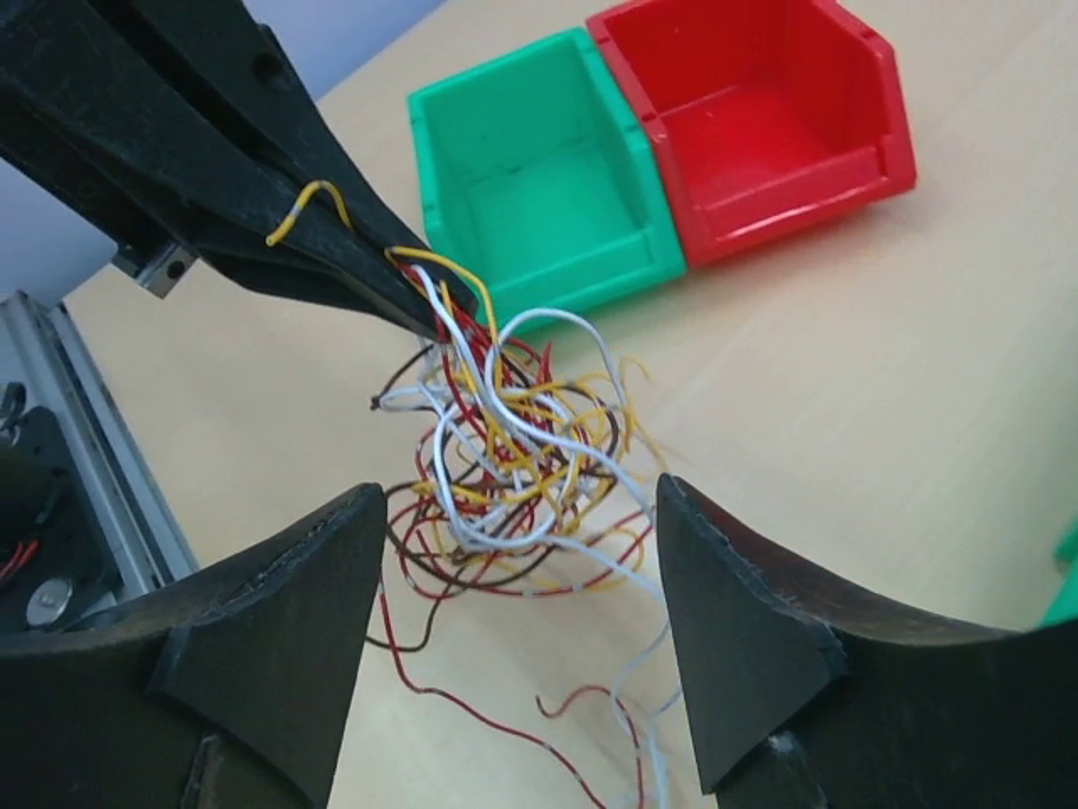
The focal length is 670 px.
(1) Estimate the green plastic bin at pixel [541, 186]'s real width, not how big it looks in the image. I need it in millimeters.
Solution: 117
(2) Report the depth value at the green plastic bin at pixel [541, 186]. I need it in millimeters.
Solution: 455
